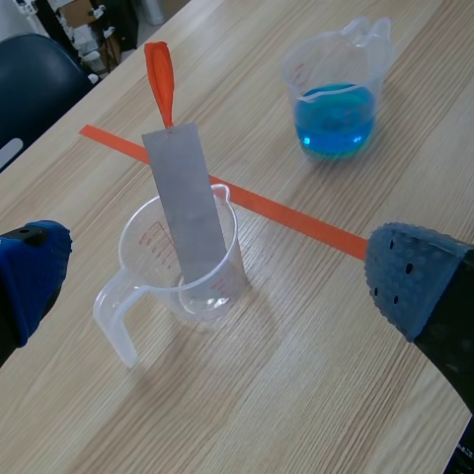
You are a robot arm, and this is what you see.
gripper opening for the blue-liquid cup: 81mm
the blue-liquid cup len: 118mm
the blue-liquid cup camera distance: 395mm
